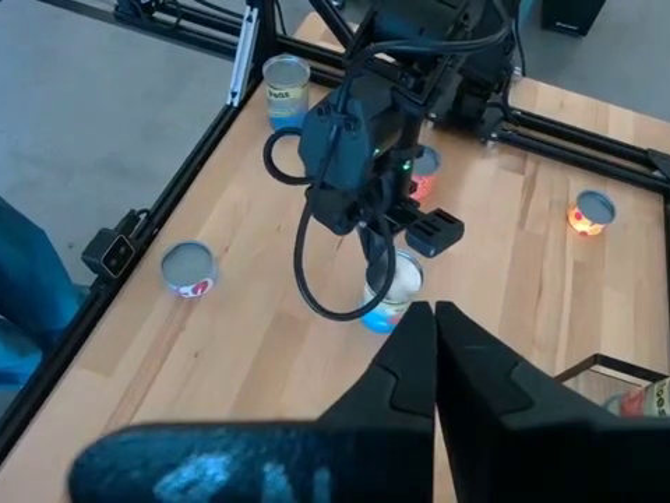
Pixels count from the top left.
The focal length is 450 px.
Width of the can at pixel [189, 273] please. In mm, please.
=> 61
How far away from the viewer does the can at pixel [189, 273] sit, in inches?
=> 21.7
